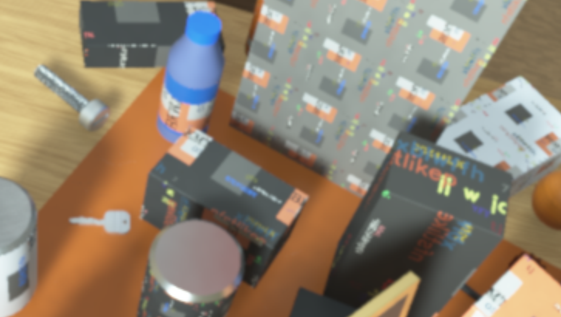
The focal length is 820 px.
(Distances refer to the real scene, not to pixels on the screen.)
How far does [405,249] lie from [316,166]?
0.194 metres

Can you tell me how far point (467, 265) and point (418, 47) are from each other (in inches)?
7.20

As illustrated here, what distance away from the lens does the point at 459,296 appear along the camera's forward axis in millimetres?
792

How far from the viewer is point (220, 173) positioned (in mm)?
721

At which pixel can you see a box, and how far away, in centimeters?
(374,20), 68.2 centimeters

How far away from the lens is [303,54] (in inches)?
29.21

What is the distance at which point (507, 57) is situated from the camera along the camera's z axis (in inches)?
84.48

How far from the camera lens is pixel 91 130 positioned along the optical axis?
31.46 inches

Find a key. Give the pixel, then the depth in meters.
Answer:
(108, 223), 0.745 meters

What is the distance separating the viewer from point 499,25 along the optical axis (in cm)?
63.3

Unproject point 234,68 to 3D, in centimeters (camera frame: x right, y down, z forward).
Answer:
(-5.1, -9.9, 90.5)

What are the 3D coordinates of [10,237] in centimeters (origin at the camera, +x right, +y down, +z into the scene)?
(-19.8, 5.8, 59.5)

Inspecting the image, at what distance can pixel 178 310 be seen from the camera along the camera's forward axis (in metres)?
0.615

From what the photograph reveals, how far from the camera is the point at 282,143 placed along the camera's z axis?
2.737ft

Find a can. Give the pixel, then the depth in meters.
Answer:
(189,286), 0.605 meters
